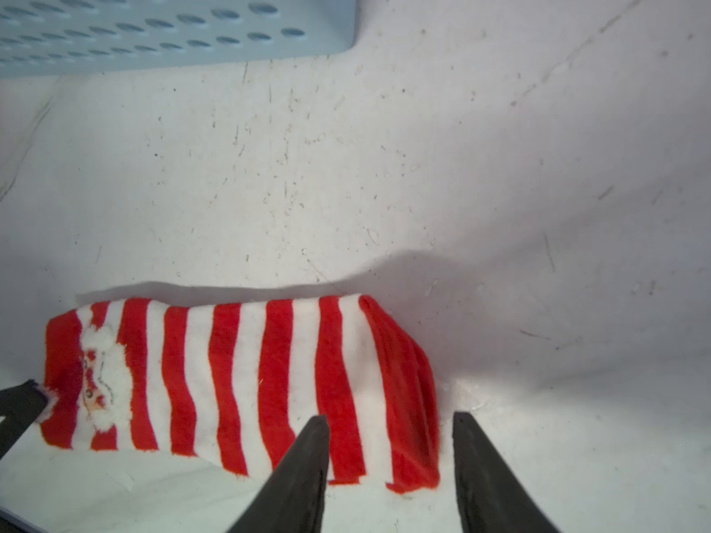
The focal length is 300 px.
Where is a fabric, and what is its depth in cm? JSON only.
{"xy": [208, 382], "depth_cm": 15.5}
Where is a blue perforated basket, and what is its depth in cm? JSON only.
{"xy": [53, 36], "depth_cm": 12.3}
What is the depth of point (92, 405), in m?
0.178
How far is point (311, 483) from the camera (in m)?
0.076
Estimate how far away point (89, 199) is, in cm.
18.8
